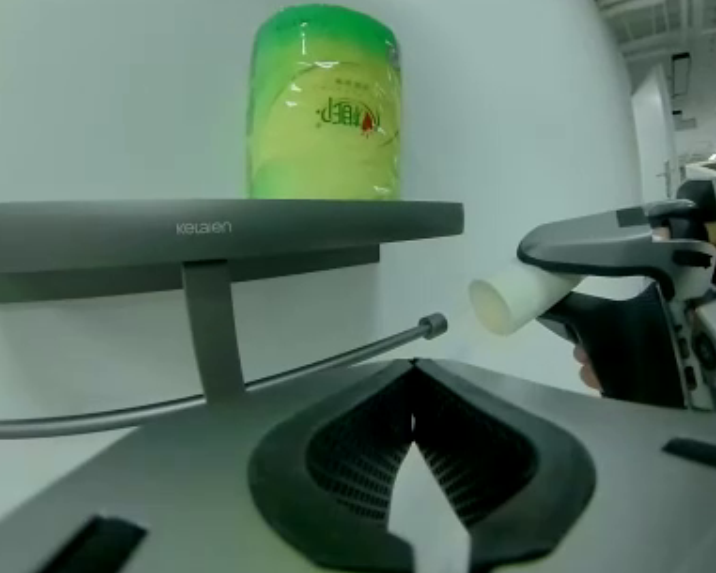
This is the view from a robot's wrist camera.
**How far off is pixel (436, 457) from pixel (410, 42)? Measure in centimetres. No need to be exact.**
33 cm.

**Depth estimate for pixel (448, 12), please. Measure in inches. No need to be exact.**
9 in.

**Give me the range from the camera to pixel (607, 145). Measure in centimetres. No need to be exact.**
70 cm.

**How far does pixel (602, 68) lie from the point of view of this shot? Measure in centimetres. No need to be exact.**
72 cm.

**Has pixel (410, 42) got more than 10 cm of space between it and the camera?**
Yes.

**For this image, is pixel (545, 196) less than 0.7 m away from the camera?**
Yes.

